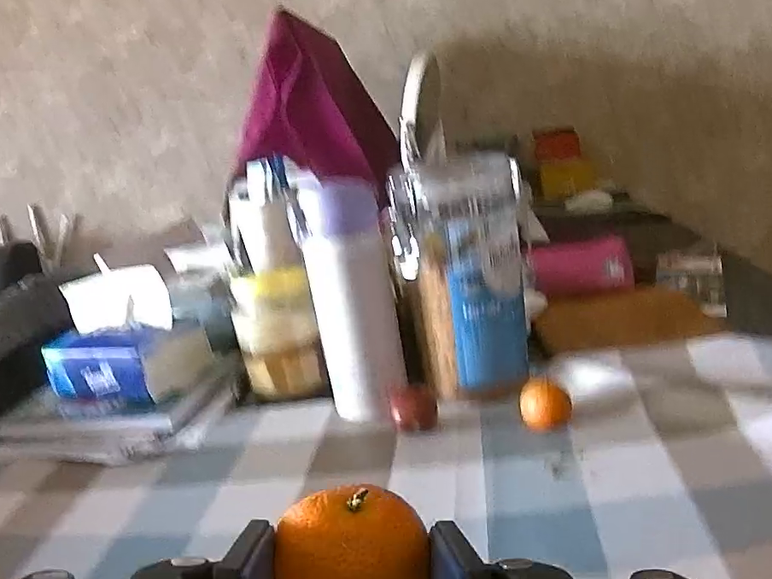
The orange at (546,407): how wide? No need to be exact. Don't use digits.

thirty-nine millimetres

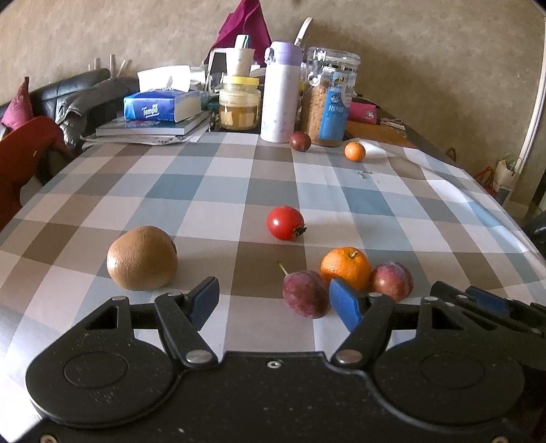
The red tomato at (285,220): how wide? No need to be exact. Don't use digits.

thirty-three millimetres

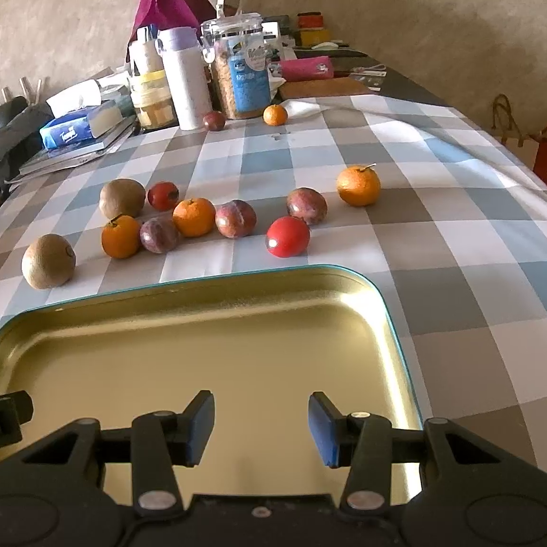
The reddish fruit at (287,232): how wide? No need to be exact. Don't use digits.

thirty-five millimetres

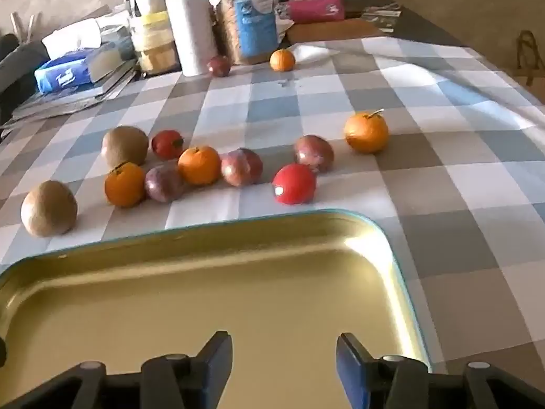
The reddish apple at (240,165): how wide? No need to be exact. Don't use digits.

thirty-six millimetres

